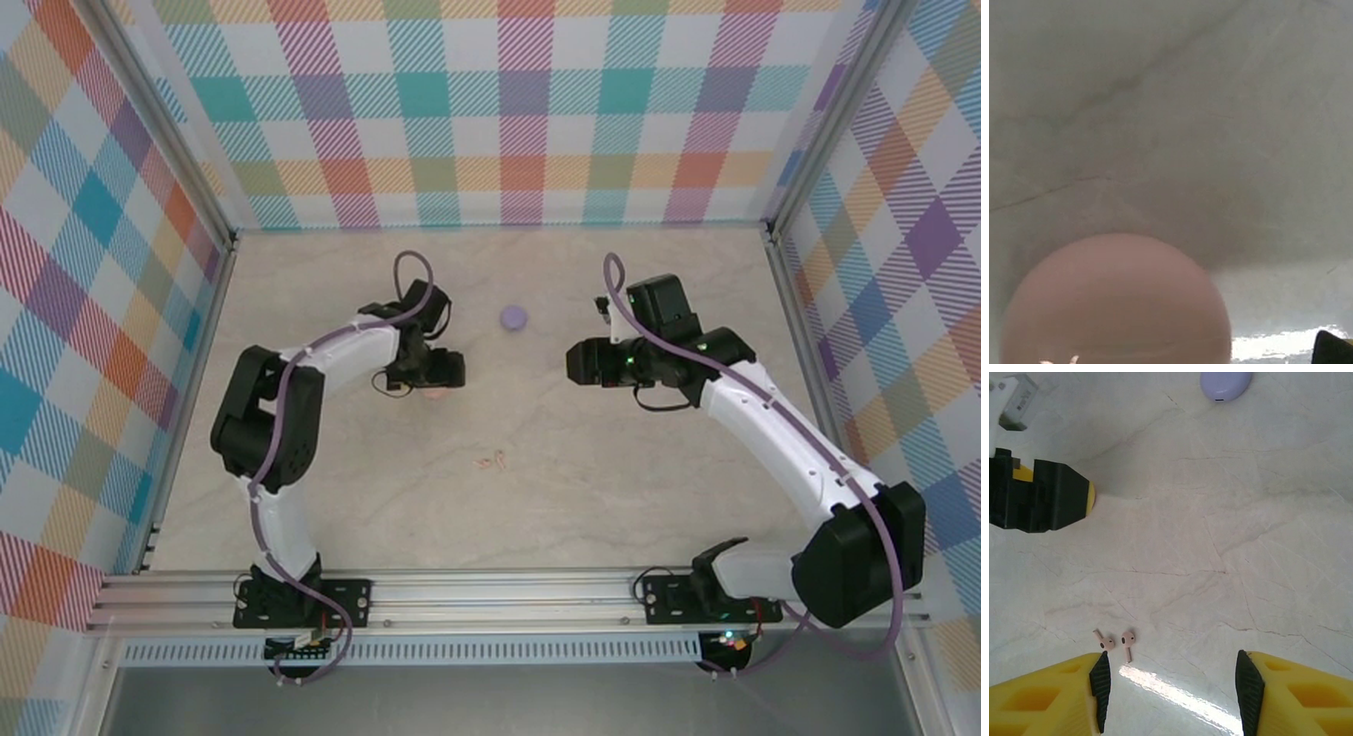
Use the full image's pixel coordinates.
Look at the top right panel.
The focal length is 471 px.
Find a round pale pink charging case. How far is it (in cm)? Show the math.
Location: (1114, 345)
Opposite edges: (1001, 344), (1230, 344)
Size in the image = 1230 - 1001 = 229 px
Actual size ≈ 4.8 cm
Depth = focal length · actual size / size in the image = 471 · 4.8 / 229 = 9.9 cm
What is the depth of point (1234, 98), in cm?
10.4
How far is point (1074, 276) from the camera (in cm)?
9.3
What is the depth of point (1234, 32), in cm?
10.1
